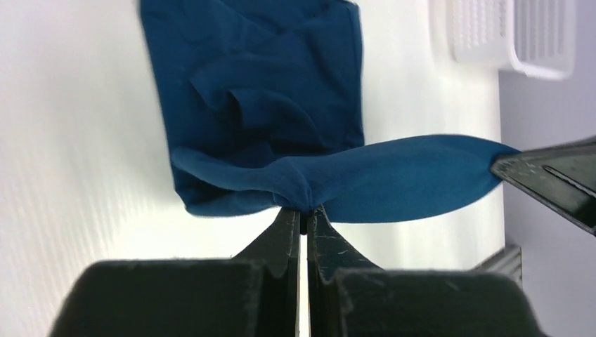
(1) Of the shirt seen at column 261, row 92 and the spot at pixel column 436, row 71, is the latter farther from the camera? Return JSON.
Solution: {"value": true}
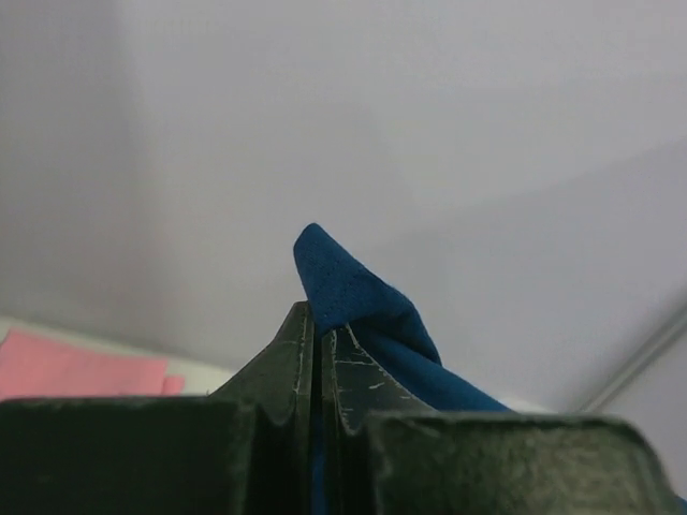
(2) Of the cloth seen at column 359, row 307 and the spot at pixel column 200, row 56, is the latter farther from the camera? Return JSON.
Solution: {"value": true}
